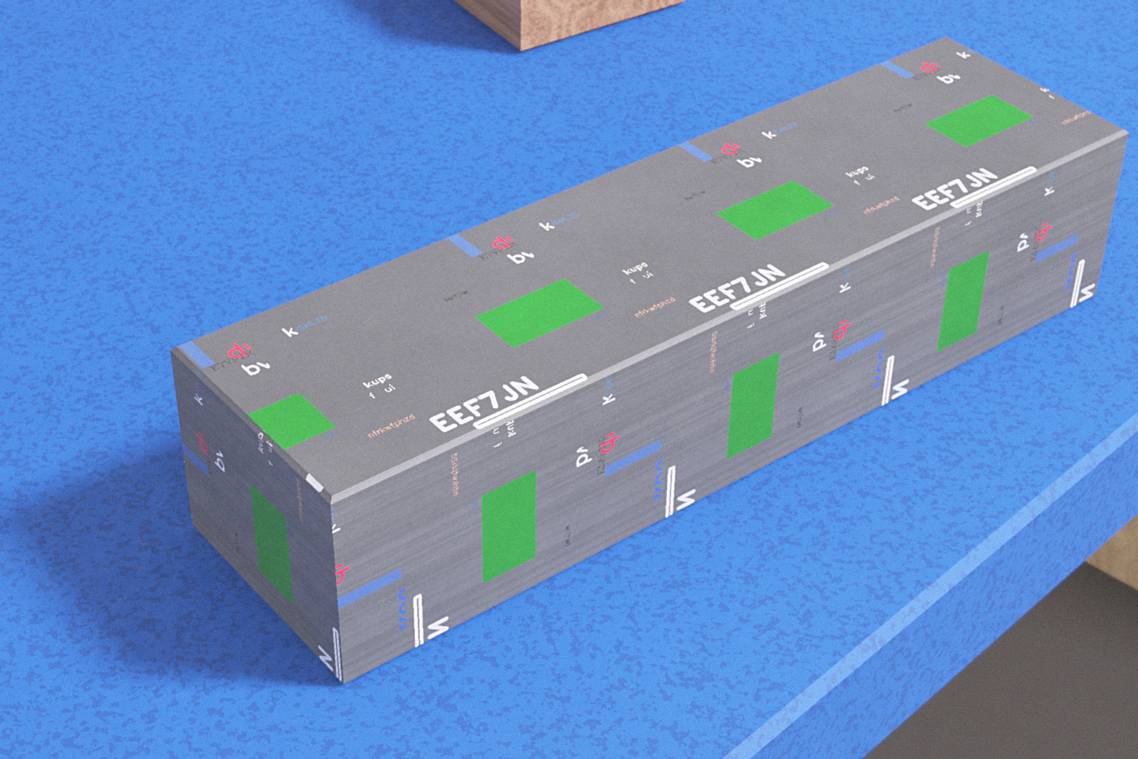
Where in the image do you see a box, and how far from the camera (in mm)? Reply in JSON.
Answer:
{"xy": [632, 344], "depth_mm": 337}

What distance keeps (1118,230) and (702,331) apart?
0.138 m

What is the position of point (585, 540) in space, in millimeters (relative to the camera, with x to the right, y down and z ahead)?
(3, 27, 350)

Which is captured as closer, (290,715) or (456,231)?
(290,715)

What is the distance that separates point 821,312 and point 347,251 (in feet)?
0.374

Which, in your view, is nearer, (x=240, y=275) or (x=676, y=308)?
(x=676, y=308)

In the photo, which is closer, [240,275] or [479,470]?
[479,470]

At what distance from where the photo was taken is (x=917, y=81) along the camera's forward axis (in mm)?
408

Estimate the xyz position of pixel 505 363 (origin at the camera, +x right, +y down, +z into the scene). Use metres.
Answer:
(-0.010, -0.003, 0.332)

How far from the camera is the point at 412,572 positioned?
12.80 inches

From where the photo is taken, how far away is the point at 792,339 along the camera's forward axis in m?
0.359

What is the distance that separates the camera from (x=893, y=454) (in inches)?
14.86

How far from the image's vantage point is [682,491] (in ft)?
1.183

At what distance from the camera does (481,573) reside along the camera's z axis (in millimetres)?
336

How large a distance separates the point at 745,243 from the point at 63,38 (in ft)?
0.706

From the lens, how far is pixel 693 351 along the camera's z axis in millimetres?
343

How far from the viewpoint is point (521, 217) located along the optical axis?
0.367 m

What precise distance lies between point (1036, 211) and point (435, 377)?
0.128m
